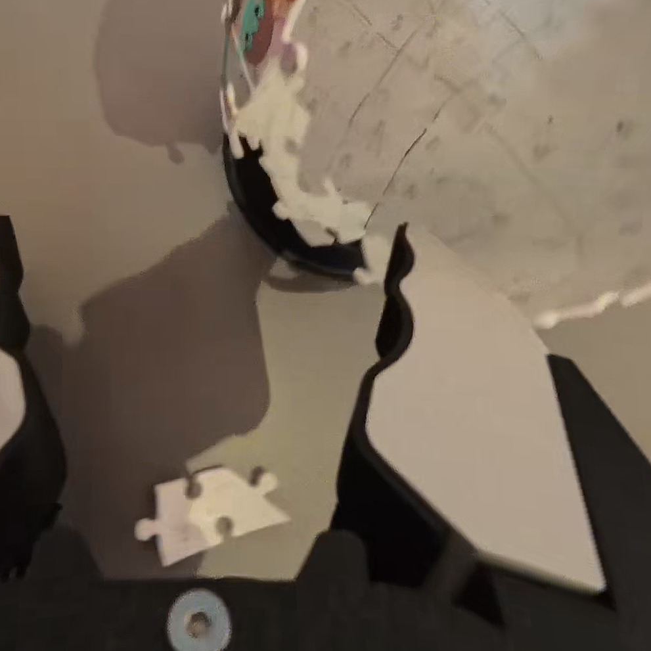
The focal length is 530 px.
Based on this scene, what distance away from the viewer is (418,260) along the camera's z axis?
113 mm

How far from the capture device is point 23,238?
0.472 feet

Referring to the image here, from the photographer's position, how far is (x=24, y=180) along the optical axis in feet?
0.47

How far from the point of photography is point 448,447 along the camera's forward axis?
3.09 inches

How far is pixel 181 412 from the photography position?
0.548 ft

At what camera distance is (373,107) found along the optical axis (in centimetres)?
9.6

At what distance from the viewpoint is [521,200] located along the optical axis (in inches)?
4.17

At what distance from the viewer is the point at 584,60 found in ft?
0.27
